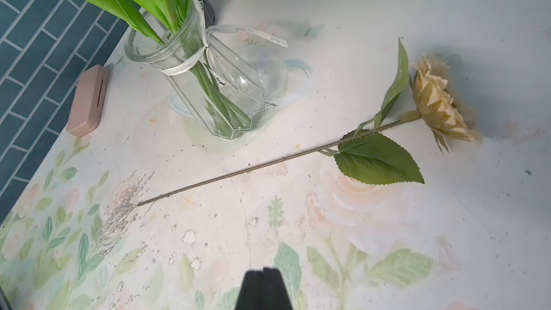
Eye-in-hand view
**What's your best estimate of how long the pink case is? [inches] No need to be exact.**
Roughly 6 inches at its longest.

